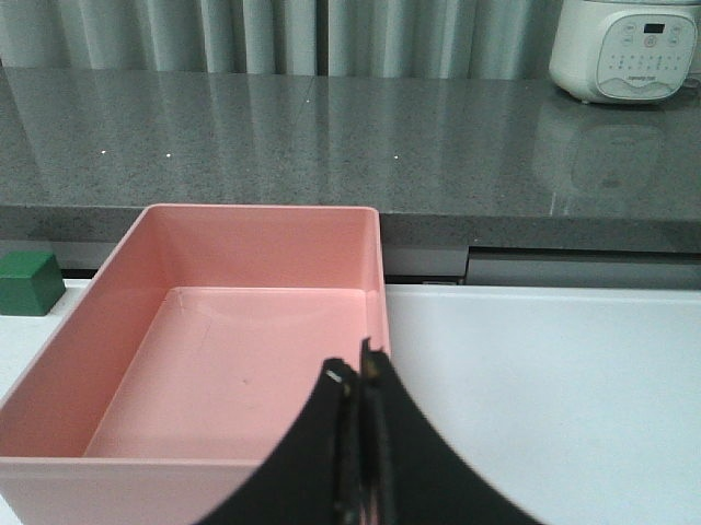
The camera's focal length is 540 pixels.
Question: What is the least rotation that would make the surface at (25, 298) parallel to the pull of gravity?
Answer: approximately 0 degrees

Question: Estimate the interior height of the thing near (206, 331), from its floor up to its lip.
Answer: approximately 99 mm

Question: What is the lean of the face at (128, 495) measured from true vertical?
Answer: approximately 4 degrees

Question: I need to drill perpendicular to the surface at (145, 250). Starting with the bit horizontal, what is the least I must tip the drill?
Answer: approximately 4 degrees

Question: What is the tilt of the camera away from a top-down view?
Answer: approximately 58 degrees

